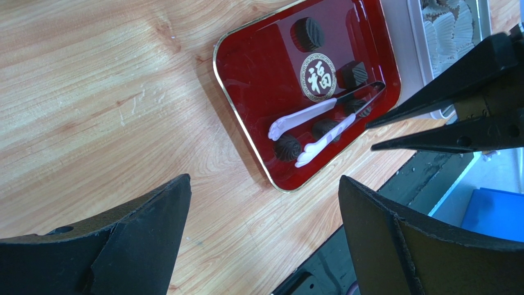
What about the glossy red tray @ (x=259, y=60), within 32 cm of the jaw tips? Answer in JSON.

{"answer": true}

